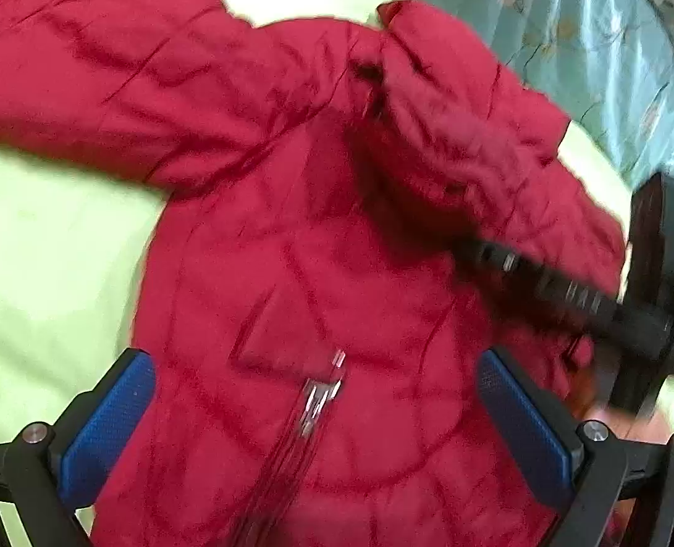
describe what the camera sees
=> A red quilted jacket lies on a pale green surface, with blue-padded gripper fingers at the bottom and a blurry black device at the right.
Tell me the distance from the viewpoint to the surface at [179, 123].
=> The camera is 178 mm from the surface at [179, 123].
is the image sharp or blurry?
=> somewhat blurry, especially at the right
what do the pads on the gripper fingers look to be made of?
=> They look like textured blue rubber or plastic.
